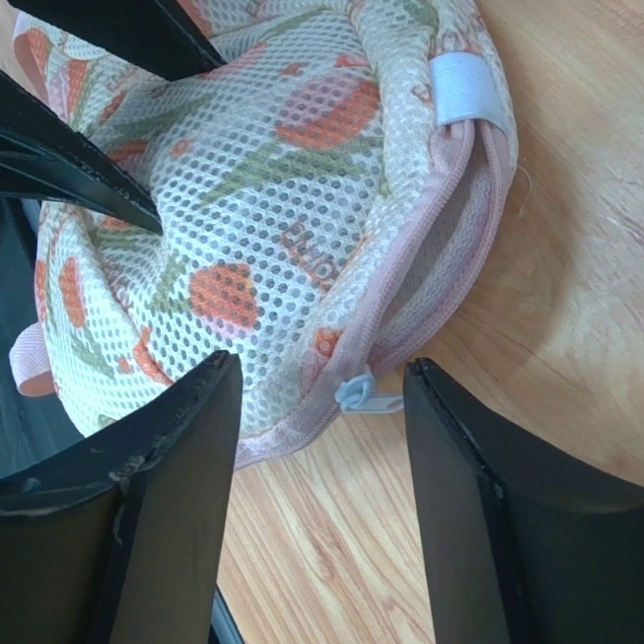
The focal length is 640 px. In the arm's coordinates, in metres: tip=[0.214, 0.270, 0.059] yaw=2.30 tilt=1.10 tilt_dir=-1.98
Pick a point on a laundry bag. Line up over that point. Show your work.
Laundry bag: at (322, 158)
Where the gripper would land: (318, 370)
Gap right in the image ≈ -0.003 m
Gap up in the image ≈ 0.052 m
Image right, in the arm's axes = (cos(yaw), sin(yaw)) = (cos(2.30), sin(2.30)) = (-0.666, 0.746)
Image up, in the arm's axes = (-sin(yaw), cos(yaw)) = (-0.746, -0.666)
Move = gap right · image right + gap up · image up = -0.003 · (-0.666, 0.746) + 0.052 · (-0.746, -0.666) = (-0.037, -0.037) m
Target = tip + move = (0.214, 0.270) + (-0.037, -0.037) = (0.177, 0.233) m
Length of the move = √((-0.037)² + (-0.037)²) = 0.052 m
Lined up before the move (within 0.02 m)? 0.052 ≥ 0.02, so no
